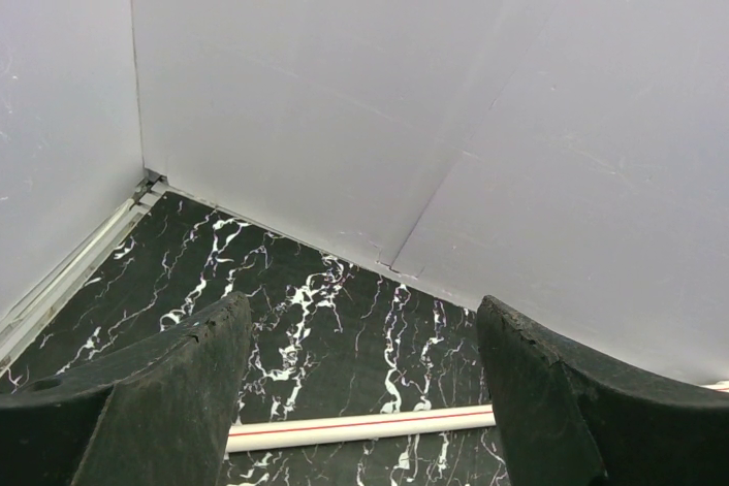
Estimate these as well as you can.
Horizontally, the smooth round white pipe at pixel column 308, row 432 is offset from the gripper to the left.
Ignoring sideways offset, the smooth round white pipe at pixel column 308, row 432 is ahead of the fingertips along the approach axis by 7.0 cm.
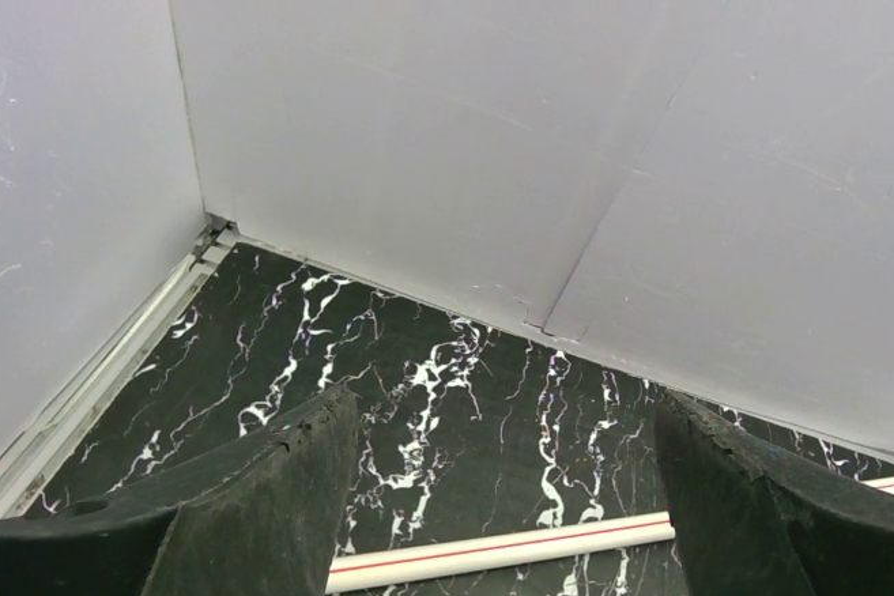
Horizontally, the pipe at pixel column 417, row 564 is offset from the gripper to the left.
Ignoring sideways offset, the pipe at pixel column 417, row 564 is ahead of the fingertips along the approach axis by 7.0 cm.
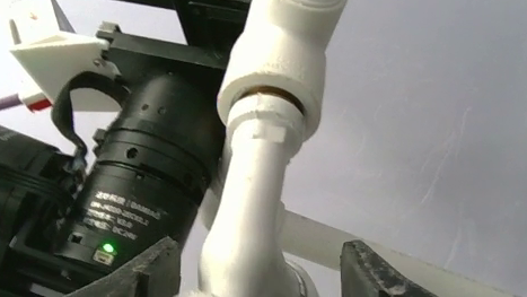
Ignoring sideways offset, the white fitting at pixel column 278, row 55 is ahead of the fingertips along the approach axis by 6.1 cm.
